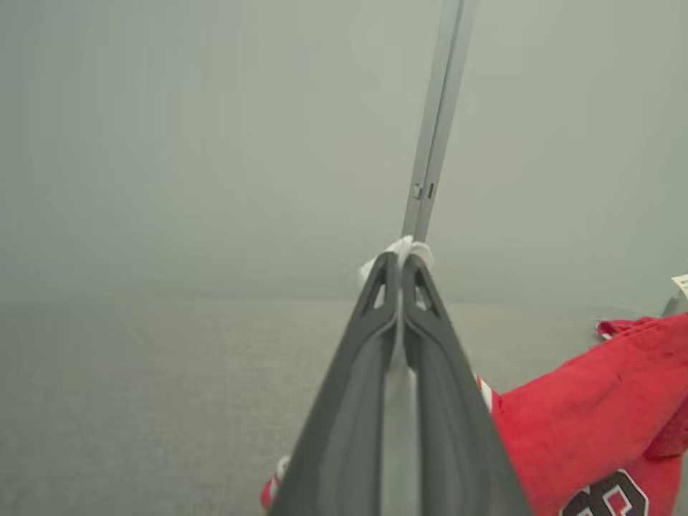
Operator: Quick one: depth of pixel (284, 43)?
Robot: 601 mm
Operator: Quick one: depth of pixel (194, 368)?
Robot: 338 mm
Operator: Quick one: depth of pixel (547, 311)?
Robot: 535 mm
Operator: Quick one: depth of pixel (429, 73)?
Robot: 647 mm
